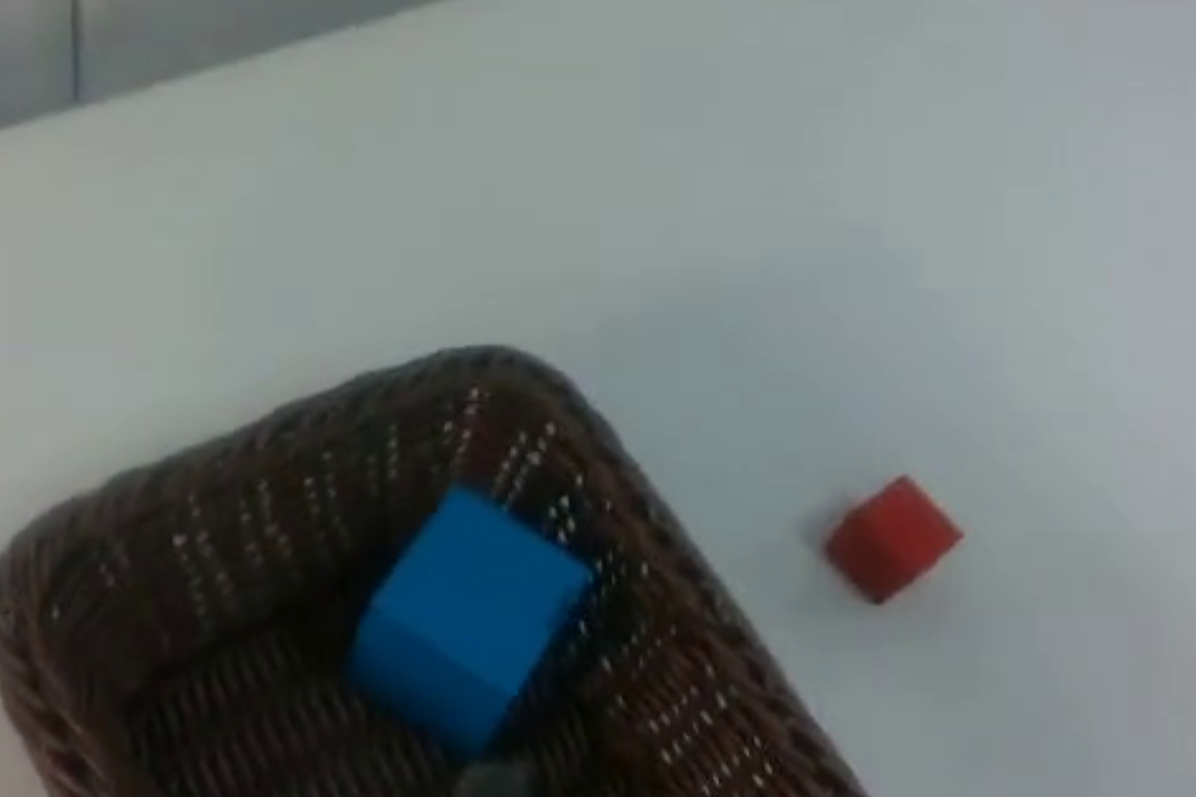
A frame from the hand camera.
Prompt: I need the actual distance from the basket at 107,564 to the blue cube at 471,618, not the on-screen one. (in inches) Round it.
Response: Approx. 4 inches

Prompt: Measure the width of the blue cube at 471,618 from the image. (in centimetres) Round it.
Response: Approx. 5 centimetres

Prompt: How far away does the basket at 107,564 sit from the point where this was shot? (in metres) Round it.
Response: Approx. 0.42 metres

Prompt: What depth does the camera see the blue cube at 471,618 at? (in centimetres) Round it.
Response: Approx. 43 centimetres

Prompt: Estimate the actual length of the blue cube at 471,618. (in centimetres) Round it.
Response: Approx. 7 centimetres

